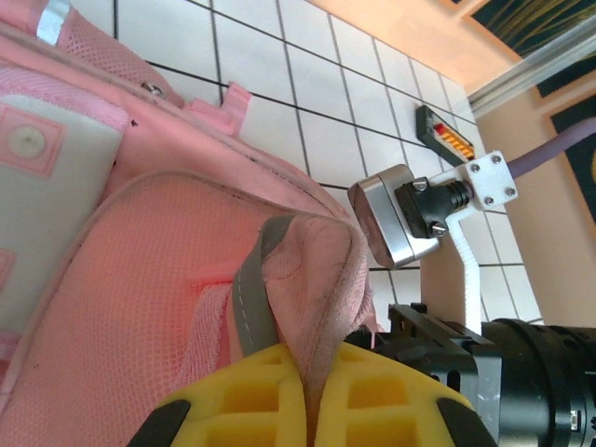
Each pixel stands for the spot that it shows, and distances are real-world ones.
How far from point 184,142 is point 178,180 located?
0.088 ft

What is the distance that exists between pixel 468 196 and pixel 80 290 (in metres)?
0.20

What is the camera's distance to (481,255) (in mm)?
596

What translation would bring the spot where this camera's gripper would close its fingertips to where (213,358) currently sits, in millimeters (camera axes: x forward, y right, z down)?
(75, -39, 27)

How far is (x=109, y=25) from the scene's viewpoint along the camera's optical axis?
1.068 ft

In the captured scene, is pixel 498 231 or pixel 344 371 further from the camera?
pixel 498 231

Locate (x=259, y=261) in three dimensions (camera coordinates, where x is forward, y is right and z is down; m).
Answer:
(0.116, -0.012, 0.011)

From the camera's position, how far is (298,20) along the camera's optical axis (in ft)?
1.66

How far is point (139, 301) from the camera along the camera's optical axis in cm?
19.5

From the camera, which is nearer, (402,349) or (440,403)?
(440,403)

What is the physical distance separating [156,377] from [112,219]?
0.10 meters

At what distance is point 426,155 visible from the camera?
594 millimetres

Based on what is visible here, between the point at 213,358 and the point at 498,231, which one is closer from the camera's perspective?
the point at 213,358

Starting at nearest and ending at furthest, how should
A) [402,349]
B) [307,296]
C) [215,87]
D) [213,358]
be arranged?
[307,296]
[402,349]
[213,358]
[215,87]

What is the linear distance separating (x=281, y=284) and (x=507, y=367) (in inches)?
4.07

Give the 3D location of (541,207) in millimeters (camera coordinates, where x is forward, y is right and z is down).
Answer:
(719, 483, -36)

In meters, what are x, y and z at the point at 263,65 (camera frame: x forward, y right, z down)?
(0.430, -0.039, -0.188)

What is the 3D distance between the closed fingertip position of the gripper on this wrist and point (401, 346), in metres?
0.04

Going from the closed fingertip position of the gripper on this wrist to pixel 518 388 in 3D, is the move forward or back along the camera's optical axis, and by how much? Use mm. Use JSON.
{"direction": "forward", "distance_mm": 46}

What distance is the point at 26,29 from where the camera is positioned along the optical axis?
217mm

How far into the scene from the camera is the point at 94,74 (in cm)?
22.6

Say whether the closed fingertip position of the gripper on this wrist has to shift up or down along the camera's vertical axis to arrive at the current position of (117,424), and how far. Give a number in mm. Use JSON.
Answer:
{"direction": "down", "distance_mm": 56}

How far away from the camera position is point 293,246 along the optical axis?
0.11 metres

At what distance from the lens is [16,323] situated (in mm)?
200

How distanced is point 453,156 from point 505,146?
0.25 m

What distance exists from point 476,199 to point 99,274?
0.20 meters

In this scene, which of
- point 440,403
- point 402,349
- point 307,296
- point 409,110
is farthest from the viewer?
point 409,110
